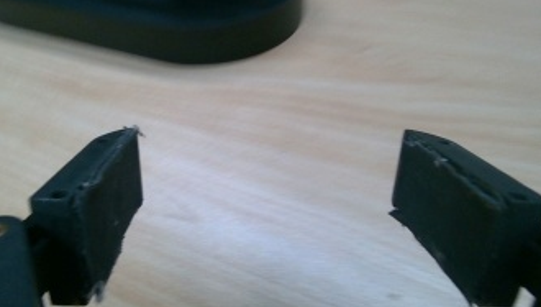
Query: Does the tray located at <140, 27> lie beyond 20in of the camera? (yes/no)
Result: no
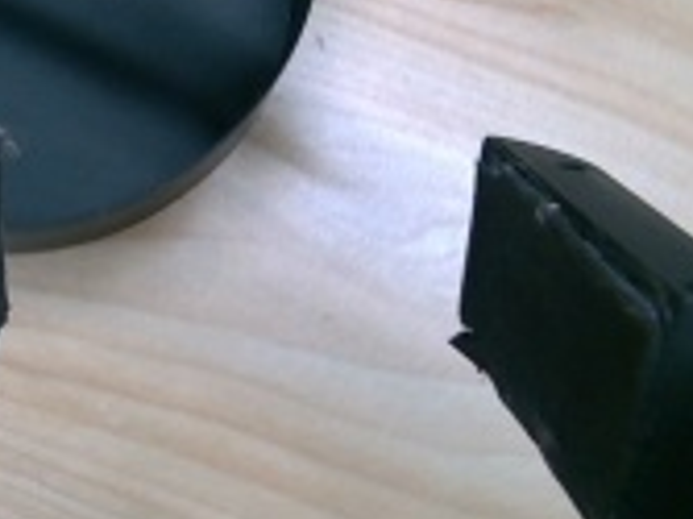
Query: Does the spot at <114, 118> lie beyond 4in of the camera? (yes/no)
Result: yes
